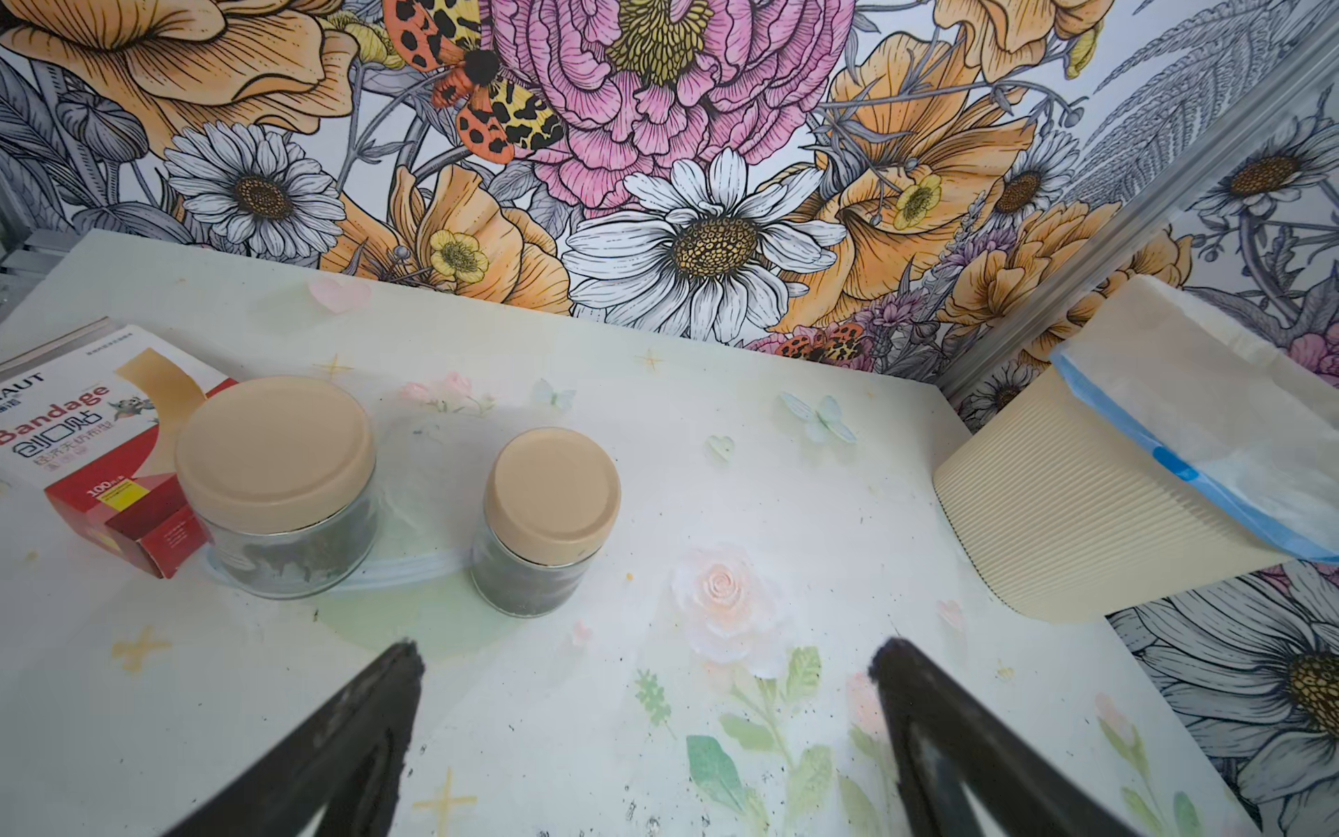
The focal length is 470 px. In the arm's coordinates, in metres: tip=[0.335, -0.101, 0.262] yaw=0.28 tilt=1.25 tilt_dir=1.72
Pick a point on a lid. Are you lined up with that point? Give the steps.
Lid: at (276, 457)
Going straight down, the gripper lands at: (490, 803)
Gap right in the image ≈ -0.146 m
Gap up in the image ≈ 0.116 m
Image right, in the arm's axes = (cos(yaw), sin(yaw)) = (cos(0.28), sin(0.28)) = (0.961, 0.276)
Image up, in the arm's axes = (-sin(yaw), cos(yaw)) = (-0.276, 0.961)
Move = gap right × image right + gap up × image up = -0.146 × (0.961, 0.276) + 0.116 × (-0.276, 0.961) = (-0.172, 0.071) m
New position = tip + move = (0.335, -0.101) + (-0.172, 0.071) = (0.163, -0.030) m
Length of the move = √((-0.172)² + 0.071²) = 0.186 m
Lined up (within 0.02 m)? 0.186 ≥ 0.02, so no
